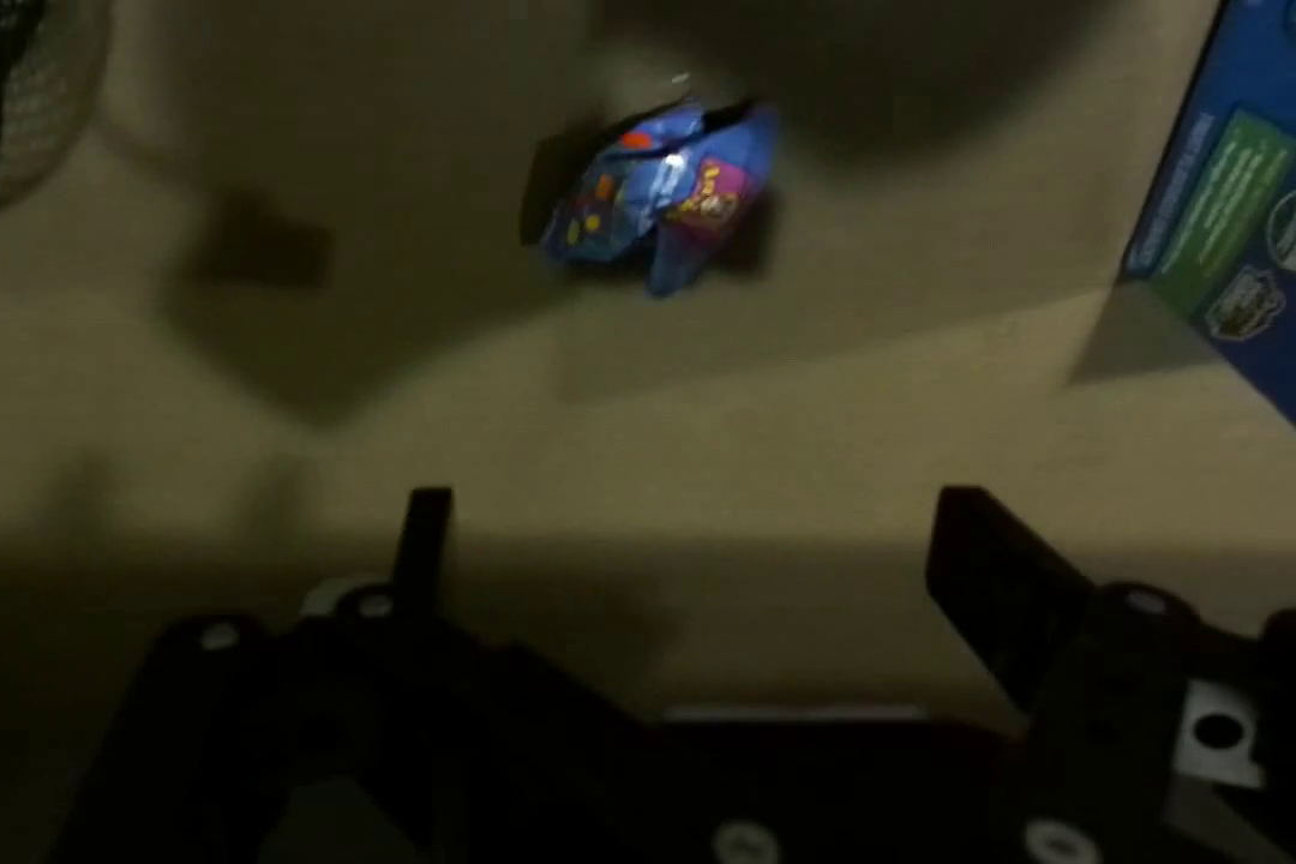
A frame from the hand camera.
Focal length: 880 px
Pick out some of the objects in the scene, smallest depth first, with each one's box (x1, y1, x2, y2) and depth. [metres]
- blue candy wrapper: [540, 102, 780, 296]; 0.258 m
- blue box: [1123, 0, 1296, 421]; 0.279 m

